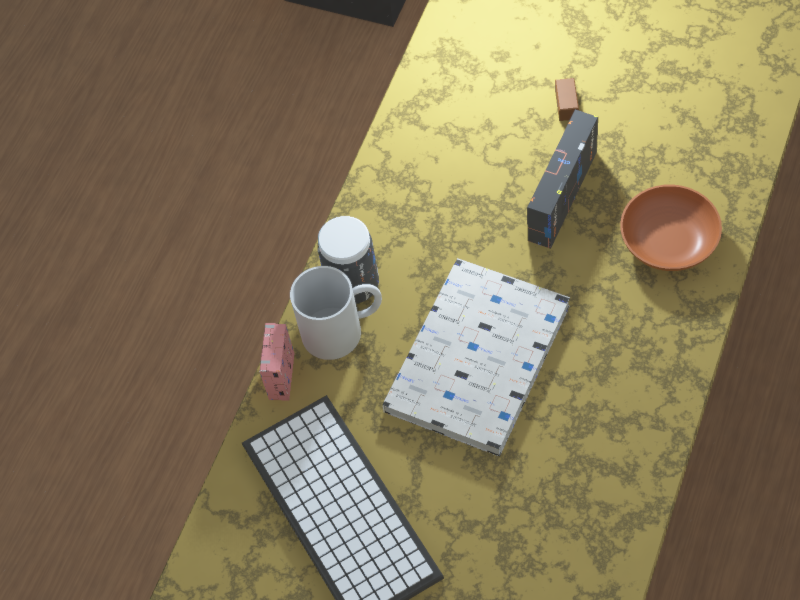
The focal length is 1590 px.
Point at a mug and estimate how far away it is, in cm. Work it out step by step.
Position in the image: (327, 300)
Opposite edges: (308, 351), (345, 276)
Apparent size = √((345 - 308)² + (351 - 276)²) = 84 px
Physical size ≈ 11.9 cm
Distance from the camera = focal length · physical size / apparent size = 1590 · 11.9 / 84 = 225.2 cm
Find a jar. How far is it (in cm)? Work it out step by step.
Position in the image: (349, 252)
Opposite edges: (339, 217), (352, 287)
Apparent size = √((352 - 339)² + (287 - 217)²) = 71 px
Physical size ≈ 9.8 cm
Distance from the camera = focal length · physical size / apparent size = 1590 · 9.8 / 71 = 219.5 cm
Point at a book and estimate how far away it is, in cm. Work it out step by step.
Position in the image: (477, 356)
Opposite edges: (421, 329), (534, 381)
Apparent size = √((534 - 421)² + (381 - 329)²) = 124 px
Physical size ≈ 17.2 cm
Distance from the camera = focal length · physical size / apparent size = 1590 · 17.2 / 124 = 220.5 cm
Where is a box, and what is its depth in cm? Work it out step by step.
Position in the image: (277, 362)
Opposite edges: (277, 324), (277, 399)
Apparent size = 399 - 324 = 75 px
Physical size ≈ 10.4 cm
Distance from the camera = focal length · physical size / apparent size = 1590 · 10.4 / 75 = 220.5 cm
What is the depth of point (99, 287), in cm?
317.1
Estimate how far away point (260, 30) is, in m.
3.472
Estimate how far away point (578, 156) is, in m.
2.199
